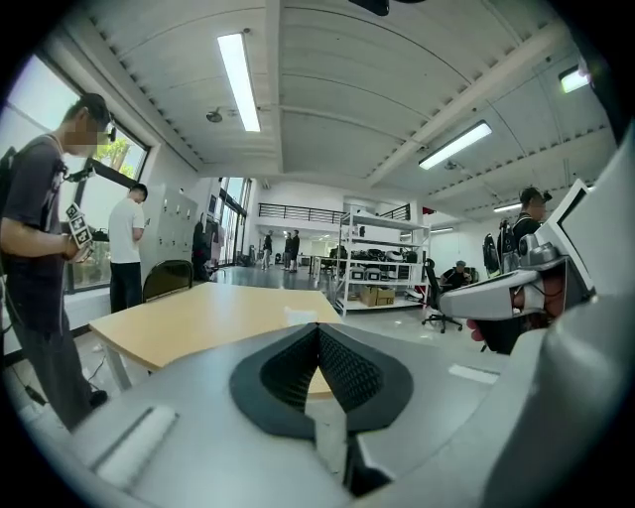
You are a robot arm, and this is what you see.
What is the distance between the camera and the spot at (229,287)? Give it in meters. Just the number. 1.072
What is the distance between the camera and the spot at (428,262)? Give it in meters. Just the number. 2.102
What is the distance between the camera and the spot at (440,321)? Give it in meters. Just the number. 2.058
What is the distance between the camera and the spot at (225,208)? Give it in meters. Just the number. 4.175
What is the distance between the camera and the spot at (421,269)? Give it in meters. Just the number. 3.119
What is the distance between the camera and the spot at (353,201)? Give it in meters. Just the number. 5.220
